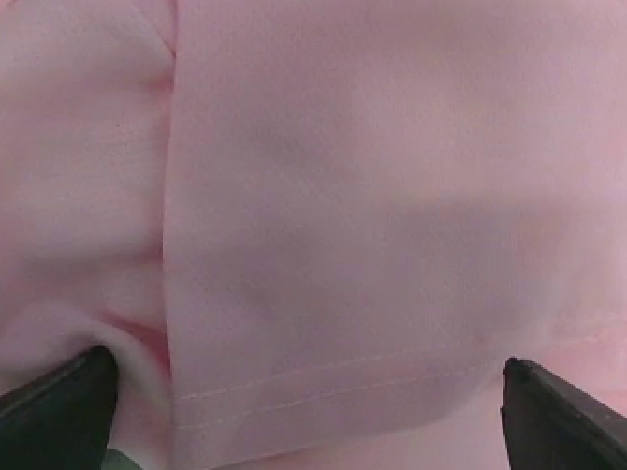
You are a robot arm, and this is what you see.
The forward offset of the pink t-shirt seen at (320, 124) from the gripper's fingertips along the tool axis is 3.8 centimetres.
